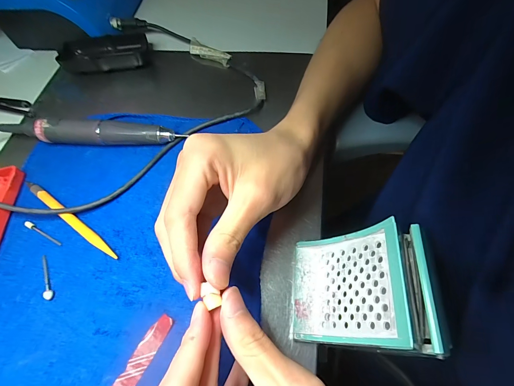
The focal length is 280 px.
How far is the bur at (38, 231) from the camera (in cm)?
25.9
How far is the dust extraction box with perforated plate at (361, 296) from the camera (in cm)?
19.4
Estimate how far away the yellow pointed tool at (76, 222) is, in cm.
26.2
